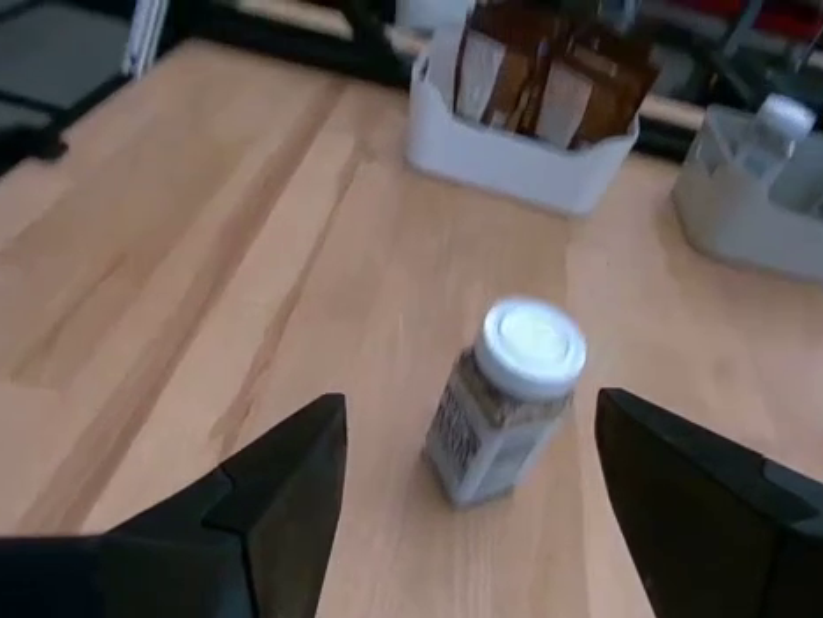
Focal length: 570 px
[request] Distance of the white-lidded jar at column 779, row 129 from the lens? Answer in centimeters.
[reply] 48.2
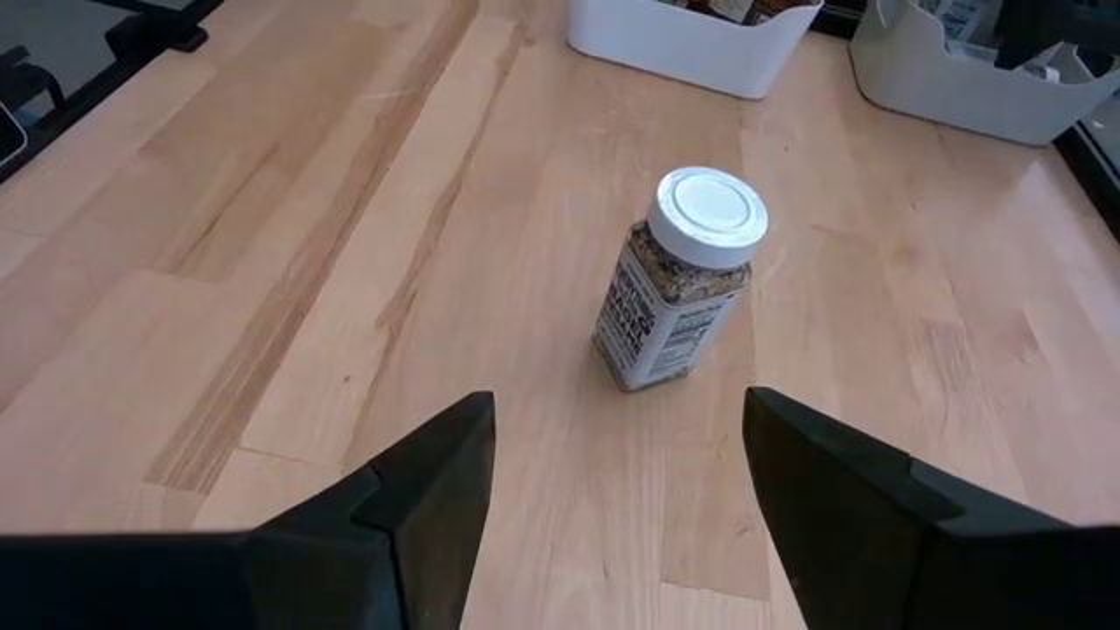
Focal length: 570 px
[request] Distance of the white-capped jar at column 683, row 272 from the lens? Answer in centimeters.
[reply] 22.0
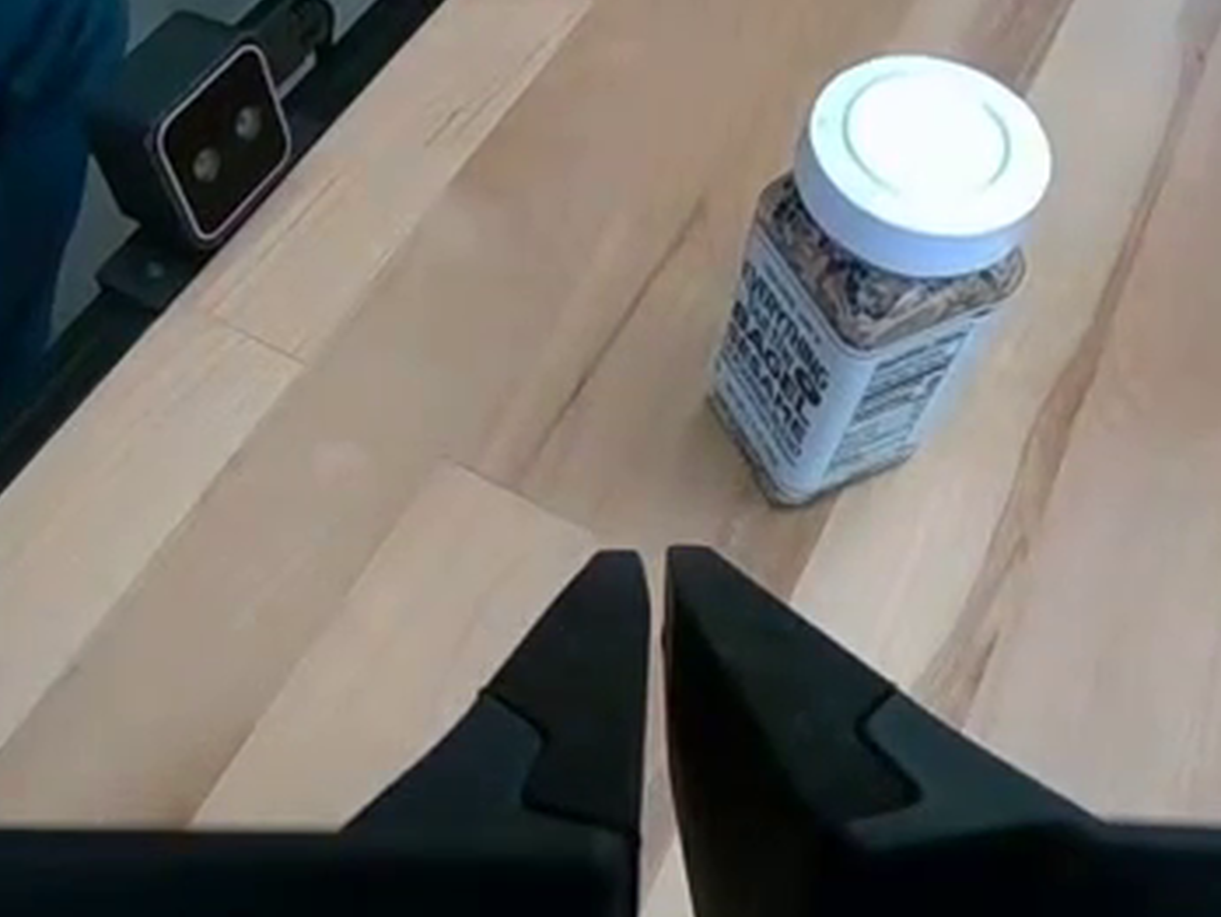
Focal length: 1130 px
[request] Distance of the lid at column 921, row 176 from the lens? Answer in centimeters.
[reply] 20.1
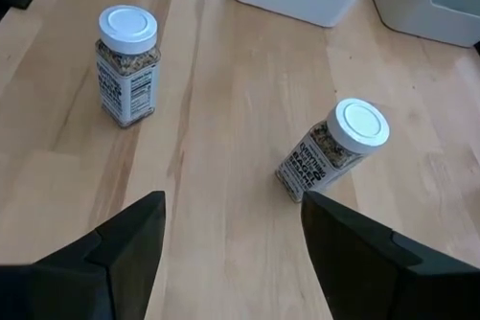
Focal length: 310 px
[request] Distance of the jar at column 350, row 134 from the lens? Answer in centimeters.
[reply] 22.6
